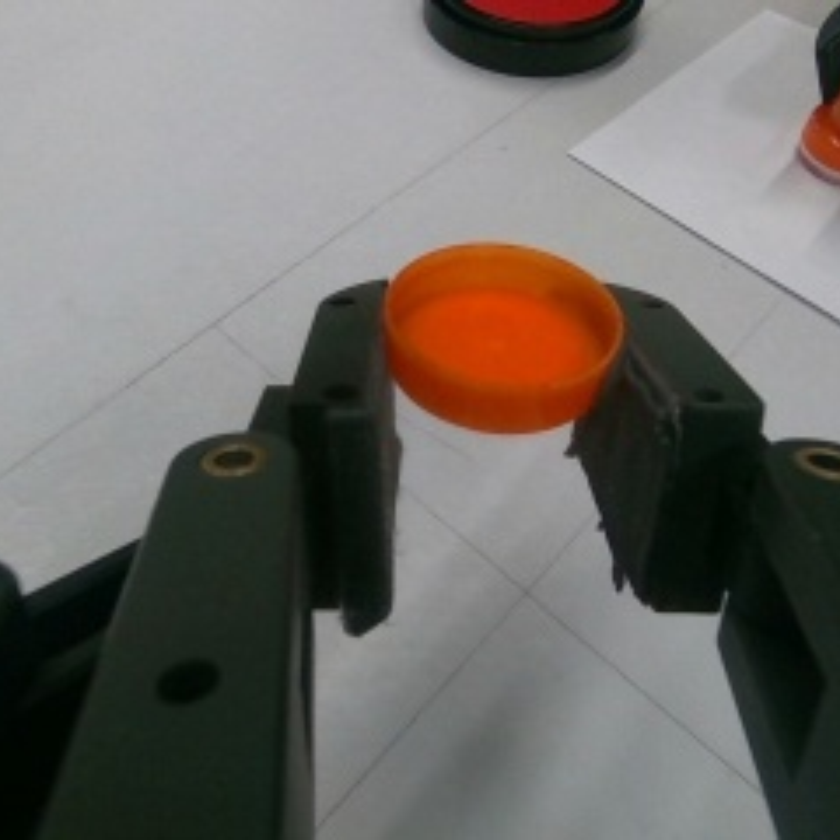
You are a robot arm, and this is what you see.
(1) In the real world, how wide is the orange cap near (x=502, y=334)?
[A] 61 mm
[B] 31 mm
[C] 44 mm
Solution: B
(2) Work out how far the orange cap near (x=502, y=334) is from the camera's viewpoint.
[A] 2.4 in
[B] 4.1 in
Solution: B
